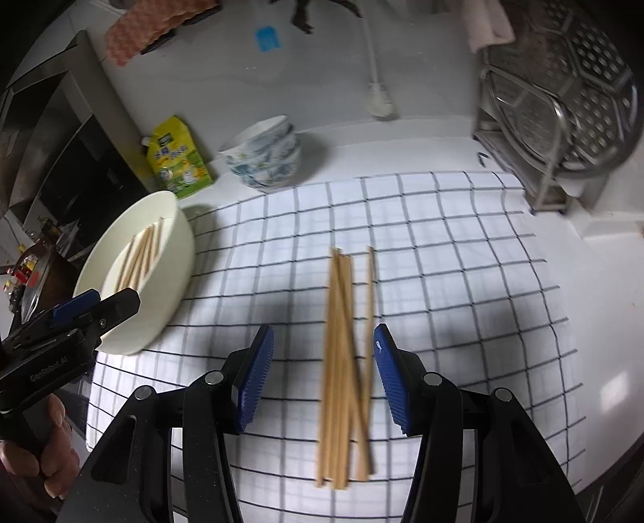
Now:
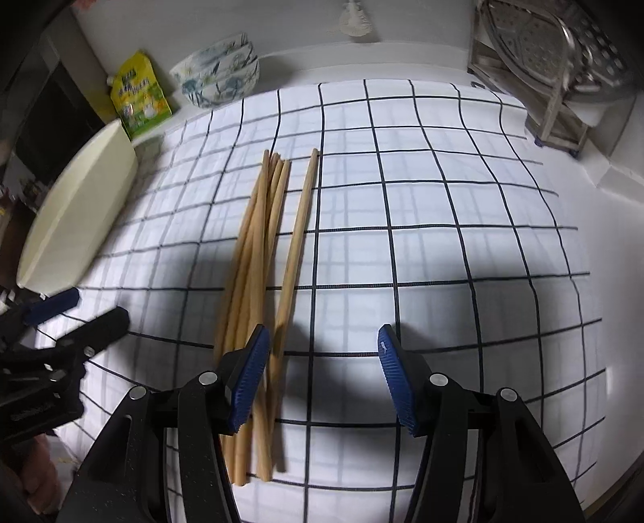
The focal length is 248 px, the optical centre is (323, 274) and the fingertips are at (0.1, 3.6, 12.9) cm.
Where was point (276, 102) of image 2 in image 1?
[327, 194]
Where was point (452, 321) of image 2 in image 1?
[470, 369]
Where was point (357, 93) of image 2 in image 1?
[393, 189]
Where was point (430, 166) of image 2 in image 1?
[453, 258]
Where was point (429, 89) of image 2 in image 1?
[448, 182]
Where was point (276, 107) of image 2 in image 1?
[327, 199]
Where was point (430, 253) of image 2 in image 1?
[455, 325]
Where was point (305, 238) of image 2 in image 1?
[374, 321]
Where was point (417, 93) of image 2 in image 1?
[439, 187]
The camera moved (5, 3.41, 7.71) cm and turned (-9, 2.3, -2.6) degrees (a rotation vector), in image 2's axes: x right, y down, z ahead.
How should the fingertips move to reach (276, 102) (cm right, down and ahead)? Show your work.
Match in image 1: (327, 194)
Lens distortion: too large to triangulate
Depth ≈ 21.9 cm
Right of the camera ≈ -5.1 cm
Down from the camera ≈ -18.7 cm
From the fingertips = (right, down, depth) - fingertips = (-5.1, -18.7, 21.9) - (0.1, 3.6, 12.9) = (-5.2, -22.3, 9.0) cm
Between the fingers? no
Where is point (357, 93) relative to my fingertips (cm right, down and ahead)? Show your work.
Match in image 1: (393, 189)
Lens distortion: too large to triangulate
Depth ≈ 19.9 cm
Right of the camera ≈ 3.4 cm
Down from the camera ≈ -18.3 cm
From the fingertips = (right, down, depth) - fingertips = (3.4, -18.3, 19.9) - (0.1, 3.6, 12.9) = (3.3, -21.9, 7.0) cm
Between the fingers? no
